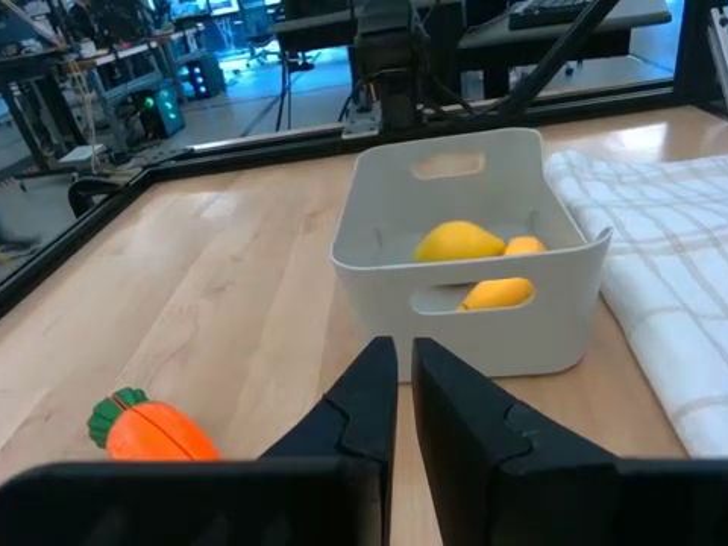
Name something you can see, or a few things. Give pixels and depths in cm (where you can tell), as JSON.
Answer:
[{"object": "tub", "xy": [457, 260]}, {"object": "carrot", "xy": [152, 429], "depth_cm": 23.8}]

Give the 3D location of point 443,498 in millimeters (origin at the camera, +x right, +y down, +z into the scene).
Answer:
(13, 37, 81)

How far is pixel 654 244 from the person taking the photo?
12.57 inches

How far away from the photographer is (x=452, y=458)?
7.5cm

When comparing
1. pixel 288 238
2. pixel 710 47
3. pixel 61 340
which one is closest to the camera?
pixel 61 340

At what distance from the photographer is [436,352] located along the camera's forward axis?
96 millimetres

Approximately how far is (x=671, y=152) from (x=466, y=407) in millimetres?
537

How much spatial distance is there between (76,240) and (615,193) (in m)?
0.55

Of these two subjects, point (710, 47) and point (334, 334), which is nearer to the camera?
point (334, 334)

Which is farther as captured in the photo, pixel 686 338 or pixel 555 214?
pixel 555 214

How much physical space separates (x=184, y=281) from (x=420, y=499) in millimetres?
302

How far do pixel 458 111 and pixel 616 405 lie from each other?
538 millimetres

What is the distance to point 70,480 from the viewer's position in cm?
3.5

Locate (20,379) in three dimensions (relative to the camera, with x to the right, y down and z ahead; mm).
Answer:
(-249, 77, 351)

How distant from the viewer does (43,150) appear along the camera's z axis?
3.67m

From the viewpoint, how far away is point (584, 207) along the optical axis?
0.37m

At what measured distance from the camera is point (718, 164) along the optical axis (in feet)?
1.40

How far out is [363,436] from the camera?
0.209ft
